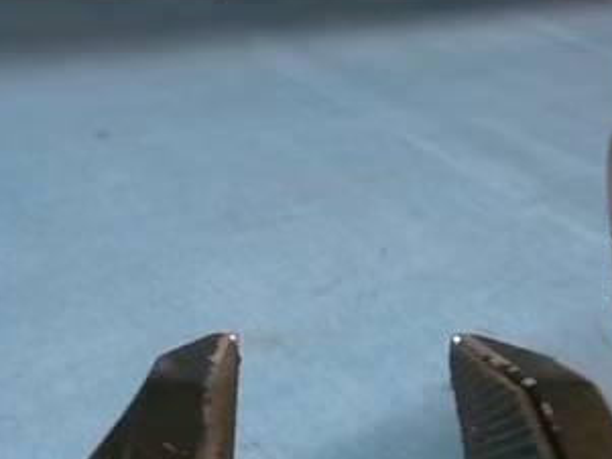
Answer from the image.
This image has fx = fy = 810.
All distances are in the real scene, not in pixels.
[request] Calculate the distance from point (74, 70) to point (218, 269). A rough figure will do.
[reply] Roughly 0.19m in a straight line.
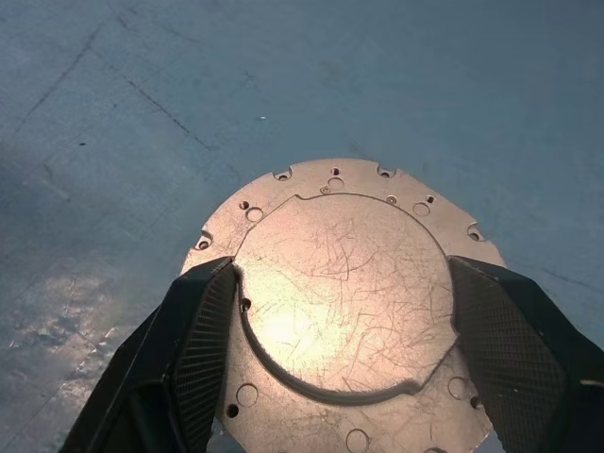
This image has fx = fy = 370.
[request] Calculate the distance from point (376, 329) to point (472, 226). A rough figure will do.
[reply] Roughly 0.05m in a straight line.
